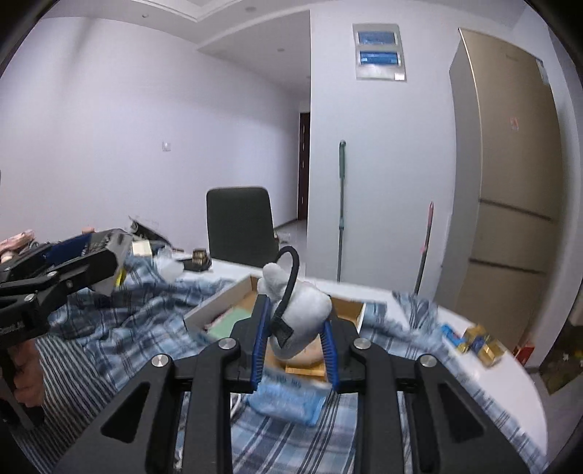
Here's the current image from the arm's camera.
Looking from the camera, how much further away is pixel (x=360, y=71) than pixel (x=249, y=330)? 39.0 inches.
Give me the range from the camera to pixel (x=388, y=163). 47.2 inches.
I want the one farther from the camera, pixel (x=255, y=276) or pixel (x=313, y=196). Pixel (x=313, y=196).
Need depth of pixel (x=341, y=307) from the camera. 14.8 inches.
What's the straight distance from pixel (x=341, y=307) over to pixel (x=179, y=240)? 79.1 inches.
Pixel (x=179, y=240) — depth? 78.8 inches.
